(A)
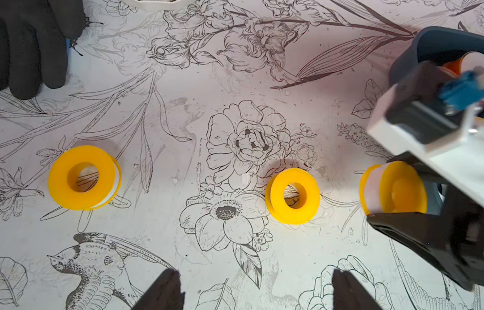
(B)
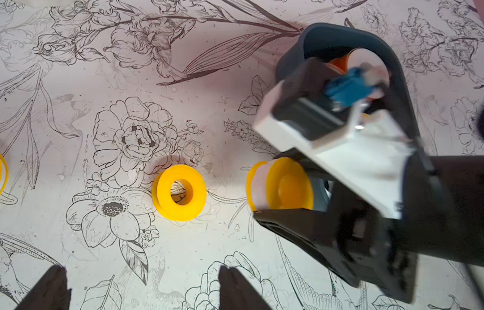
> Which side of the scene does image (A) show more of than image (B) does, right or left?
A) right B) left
B
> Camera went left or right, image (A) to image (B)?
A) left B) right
B
